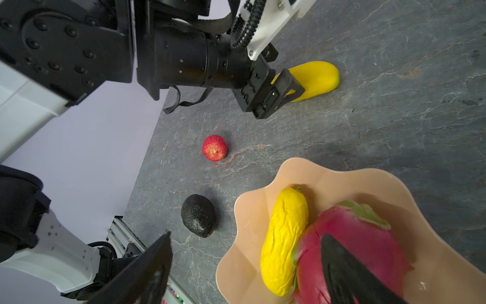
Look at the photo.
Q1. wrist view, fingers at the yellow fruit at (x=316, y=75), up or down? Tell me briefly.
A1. Up, in the image.

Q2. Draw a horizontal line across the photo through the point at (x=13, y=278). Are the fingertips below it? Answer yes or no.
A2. No.

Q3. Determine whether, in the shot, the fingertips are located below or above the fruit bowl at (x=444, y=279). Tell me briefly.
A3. The fingertips appear above the fruit bowl at (x=444, y=279) in the shot.

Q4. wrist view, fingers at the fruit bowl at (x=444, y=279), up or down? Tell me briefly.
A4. Down, in the image.

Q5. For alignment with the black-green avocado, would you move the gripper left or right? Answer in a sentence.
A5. Pretty sure it's left.

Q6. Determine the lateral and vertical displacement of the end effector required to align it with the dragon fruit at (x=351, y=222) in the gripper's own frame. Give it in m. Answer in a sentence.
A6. The gripper should go 0.093 m to the right and 0.033 m down.

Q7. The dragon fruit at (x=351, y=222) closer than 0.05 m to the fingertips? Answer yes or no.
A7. no

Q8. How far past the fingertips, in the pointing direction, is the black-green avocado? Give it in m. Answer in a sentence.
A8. The black-green avocado is 0.175 m ahead.

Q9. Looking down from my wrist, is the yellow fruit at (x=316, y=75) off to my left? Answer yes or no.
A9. no

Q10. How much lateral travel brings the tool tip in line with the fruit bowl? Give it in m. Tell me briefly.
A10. Should be 0.157 m to the right.

